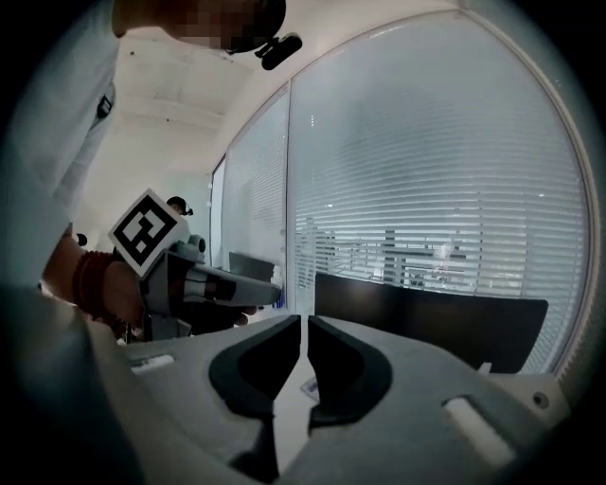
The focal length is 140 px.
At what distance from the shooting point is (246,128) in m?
1.118

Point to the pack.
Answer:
(311, 386)

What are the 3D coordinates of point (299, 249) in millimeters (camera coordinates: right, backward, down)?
(-20, -668, 38)

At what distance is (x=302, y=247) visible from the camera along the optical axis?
2.145 ft

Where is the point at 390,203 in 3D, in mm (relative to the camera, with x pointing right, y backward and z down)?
(261, -385, -116)

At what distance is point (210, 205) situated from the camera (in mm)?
2066

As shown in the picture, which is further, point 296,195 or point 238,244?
point 238,244

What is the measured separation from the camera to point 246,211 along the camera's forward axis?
3.374 ft

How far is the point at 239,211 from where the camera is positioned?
1.121 m

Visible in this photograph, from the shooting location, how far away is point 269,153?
82.6 cm

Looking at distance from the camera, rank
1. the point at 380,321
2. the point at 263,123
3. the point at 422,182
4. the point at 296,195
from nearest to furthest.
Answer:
the point at 422,182 → the point at 380,321 → the point at 296,195 → the point at 263,123

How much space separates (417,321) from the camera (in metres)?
0.304

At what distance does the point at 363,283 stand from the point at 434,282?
21.0 centimetres

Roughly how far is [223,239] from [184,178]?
1457mm

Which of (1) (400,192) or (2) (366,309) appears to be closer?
(1) (400,192)

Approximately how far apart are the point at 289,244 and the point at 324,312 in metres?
0.356

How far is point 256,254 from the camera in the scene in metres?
0.938

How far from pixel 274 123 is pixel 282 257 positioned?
891mm
